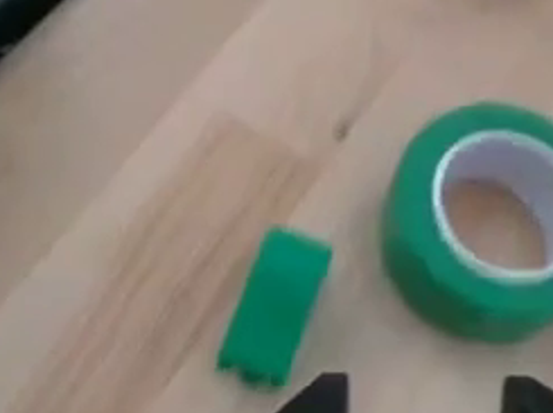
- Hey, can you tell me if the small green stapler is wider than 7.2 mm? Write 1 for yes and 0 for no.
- 1
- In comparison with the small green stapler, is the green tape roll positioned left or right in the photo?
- right
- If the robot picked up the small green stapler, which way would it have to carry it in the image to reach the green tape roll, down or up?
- up
